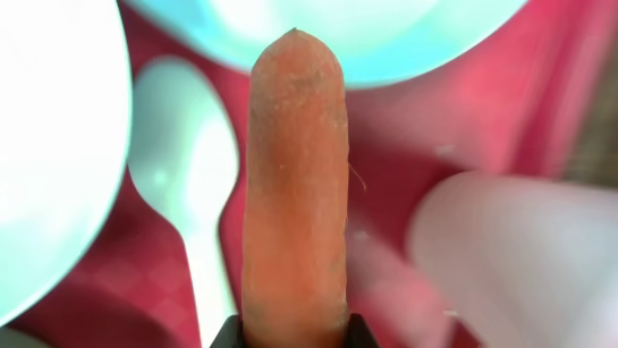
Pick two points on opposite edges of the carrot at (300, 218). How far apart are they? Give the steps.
Physical span ≈ 2.1 cm
Endpoints: (245, 218), (345, 219)
Span in pixels = √((345 - 245)² + (219 - 218)²) = 100 px
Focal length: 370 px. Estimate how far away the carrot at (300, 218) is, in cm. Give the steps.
Distance from the camera = focal length · physical span / span in pixels = 370 · 2.1 / 100 = 7.8 cm
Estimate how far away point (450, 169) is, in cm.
17.2
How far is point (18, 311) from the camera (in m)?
0.078
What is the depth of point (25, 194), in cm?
10.6
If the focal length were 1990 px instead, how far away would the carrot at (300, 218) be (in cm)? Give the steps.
Distance from the camera = focal length · physical span / span in pixels = 1990 · 2.1 / 100 = 41.8 cm
